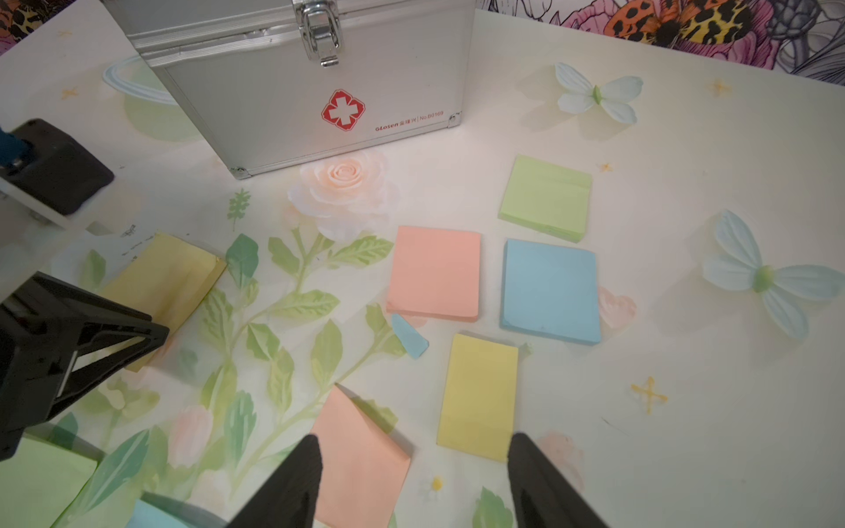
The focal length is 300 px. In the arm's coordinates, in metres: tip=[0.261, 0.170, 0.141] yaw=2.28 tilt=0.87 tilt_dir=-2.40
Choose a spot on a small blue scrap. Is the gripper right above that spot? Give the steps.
Small blue scrap: pixel (415, 343)
Where the gripper would land: (423, 425)
Offset right in the image ≈ -0.007 m
Offset up in the image ≈ 0.058 m
Image right, in the arm's axes = (cos(yaw), sin(yaw)) = (cos(2.28), sin(2.28)) = (-0.651, 0.759)
Image up, in the arm's axes = (-sin(yaw), cos(yaw)) = (-0.759, -0.651)
Move = offset right × image right + offset up × image up = -0.007 × (-0.651, 0.759) + 0.058 × (-0.759, -0.651) = (-0.039, -0.043) m
Target = tip + move = (0.261, 0.170) + (-0.039, -0.043) = (0.222, 0.127) m
Length of the move = √((-0.039)² + (-0.043)²) = 0.058 m
Lined up (within 0.02 m)? 0.058 ≥ 0.02, so no
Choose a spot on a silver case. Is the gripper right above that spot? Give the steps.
Silver case: pixel (224, 50)
Where the gripper would land: (423, 425)
Offset right in the image ≈ -0.146 m
Offset up in the image ≈ 0.237 m
Image right, in the arm's axes = (cos(yaw), sin(yaw)) = (cos(2.28), sin(2.28)) = (-0.651, 0.759)
Image up, in the arm's axes = (-sin(yaw), cos(yaw)) = (-0.759, -0.651)
Move = offset right × image right + offset up × image up = -0.146 × (-0.651, 0.759) + 0.237 × (-0.759, -0.651) = (-0.085, -0.265) m
Target = tip + move = (0.261, 0.170) + (-0.085, -0.265) = (0.176, -0.095) m
Length of the move = √((-0.085)² + (-0.265)²) = 0.278 m
Lined up (within 0.02 m)? 0.278 ≥ 0.02, so no
